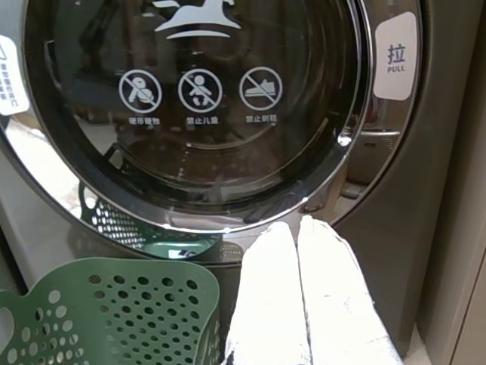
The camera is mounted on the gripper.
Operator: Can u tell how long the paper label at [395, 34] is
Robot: around 9.3 centimeters
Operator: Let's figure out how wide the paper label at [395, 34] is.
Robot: around 5.0 centimeters
